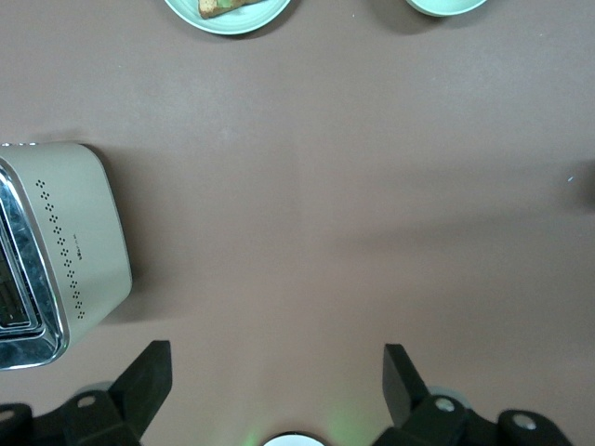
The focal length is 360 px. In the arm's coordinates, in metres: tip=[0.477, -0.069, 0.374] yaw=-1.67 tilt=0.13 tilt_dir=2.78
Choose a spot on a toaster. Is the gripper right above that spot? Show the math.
Toaster: at (65, 267)
Where the gripper would land: (301, 214)
Error right in the picture ≈ -0.265 m
Error up in the picture ≈ -0.029 m
Picture right, in the arm's axes = (cos(yaw), sin(yaw)) = (cos(-1.67), sin(-1.67)) = (-0.099, -0.995)
Picture up, in the arm's axes = (-sin(yaw), cos(yaw)) = (0.995, -0.099)
Move = error right · picture right + error up · picture up = -0.265 · (-0.099, -0.995) + (-0.029) · (0.995, -0.099) = (-0.003, 0.267) m
Goal = tip + move = (0.477, -0.069) + (-0.003, 0.267) = (0.474, 0.198) m
Distance to move = √((-0.003)² + 0.267²) = 0.267 m
Lined up (within 0.02 m)? 0.267 ≥ 0.02, so no
